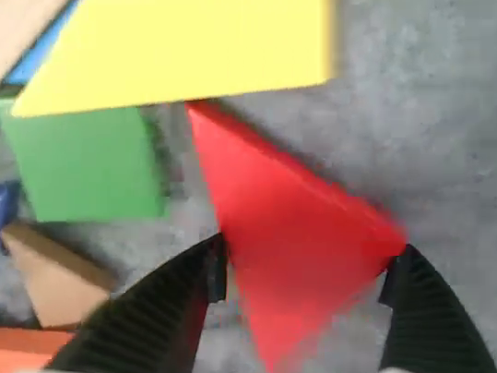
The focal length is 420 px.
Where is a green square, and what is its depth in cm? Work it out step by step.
Pixel: (82, 164)
Opposite edges: (16, 160), (159, 160)
Span in pixels = 159 - 16 = 143 px
Real span ≈ 3.6 cm
Distance = focal length · real span / span in pixels = 420 · 3.6 / 143 = 10.6 cm
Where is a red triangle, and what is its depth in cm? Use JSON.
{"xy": [294, 228], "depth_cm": 10.9}
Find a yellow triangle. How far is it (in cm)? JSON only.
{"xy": [198, 35], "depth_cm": 8.8}
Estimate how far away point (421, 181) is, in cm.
11.0
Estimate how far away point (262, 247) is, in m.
0.114
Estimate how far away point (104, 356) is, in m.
0.081
